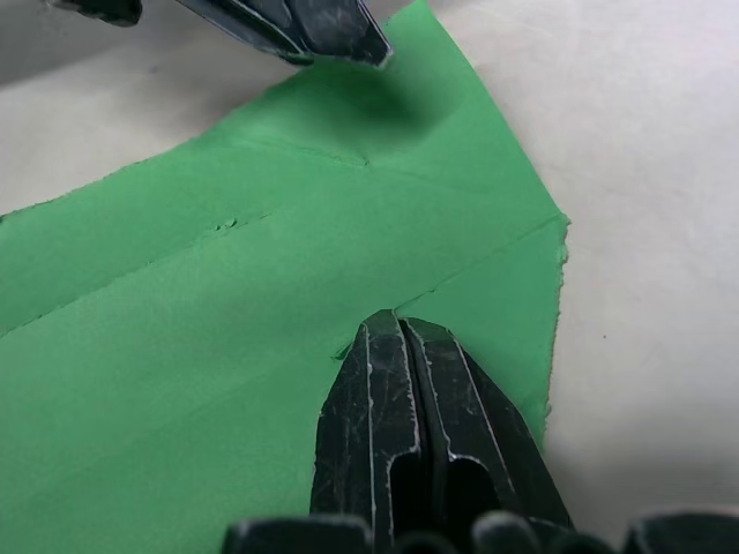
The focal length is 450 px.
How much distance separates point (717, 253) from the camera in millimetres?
107

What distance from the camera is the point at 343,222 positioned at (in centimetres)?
11.6

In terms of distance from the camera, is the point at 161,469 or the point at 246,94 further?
the point at 246,94

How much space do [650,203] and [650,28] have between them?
0.069m

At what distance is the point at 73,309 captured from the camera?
0.110m

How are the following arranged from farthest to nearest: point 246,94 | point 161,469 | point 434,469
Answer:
point 246,94
point 161,469
point 434,469

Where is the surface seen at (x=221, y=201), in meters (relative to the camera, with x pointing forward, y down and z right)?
(0.120, -0.019, -0.040)

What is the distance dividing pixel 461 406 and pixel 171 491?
6.5cm

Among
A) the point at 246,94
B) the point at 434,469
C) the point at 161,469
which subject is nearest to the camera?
the point at 434,469

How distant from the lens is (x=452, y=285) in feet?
0.351

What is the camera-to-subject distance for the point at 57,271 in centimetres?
11.4

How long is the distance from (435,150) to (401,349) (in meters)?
0.063

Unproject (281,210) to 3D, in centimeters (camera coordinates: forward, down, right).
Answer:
(11.9, -1.7, -2.3)

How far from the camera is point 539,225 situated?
4.40 inches

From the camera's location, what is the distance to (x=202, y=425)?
0.319 ft

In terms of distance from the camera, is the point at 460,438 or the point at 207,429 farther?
the point at 207,429

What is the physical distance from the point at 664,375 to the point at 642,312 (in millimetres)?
15

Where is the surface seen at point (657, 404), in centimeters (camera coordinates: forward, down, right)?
(9.4, 2.7, 6.0)

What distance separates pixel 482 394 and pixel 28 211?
0.125 m

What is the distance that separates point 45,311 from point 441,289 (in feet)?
0.318

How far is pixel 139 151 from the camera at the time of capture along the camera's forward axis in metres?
0.124

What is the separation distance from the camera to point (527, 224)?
0.111m
